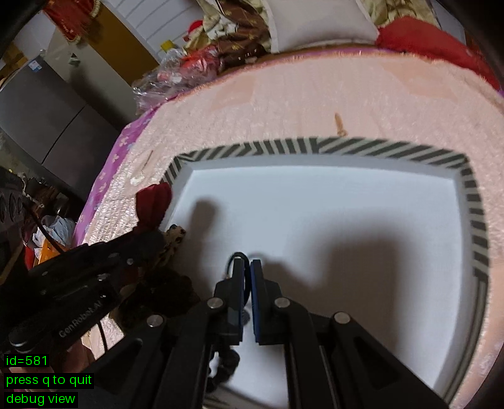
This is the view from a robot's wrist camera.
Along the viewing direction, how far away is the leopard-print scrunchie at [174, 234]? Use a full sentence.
The leopard-print scrunchie at [174, 234] lies at roughly 0.207 m from the camera.
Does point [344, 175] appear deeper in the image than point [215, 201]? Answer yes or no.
no
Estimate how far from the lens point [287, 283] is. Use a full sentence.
Point [287, 283] is at a depth of 0.138 m.
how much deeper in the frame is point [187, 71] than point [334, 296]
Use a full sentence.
Compared with point [334, 296], point [187, 71] is farther from the lens by 0.467 m.
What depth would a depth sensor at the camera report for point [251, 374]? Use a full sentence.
The camera is separated from point [251, 374] by 0.113 m.
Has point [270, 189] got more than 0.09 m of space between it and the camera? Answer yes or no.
yes
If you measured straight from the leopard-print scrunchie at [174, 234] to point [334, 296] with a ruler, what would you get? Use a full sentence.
The estimated distance from point [334, 296] to the leopard-print scrunchie at [174, 234] is 0.171 m.
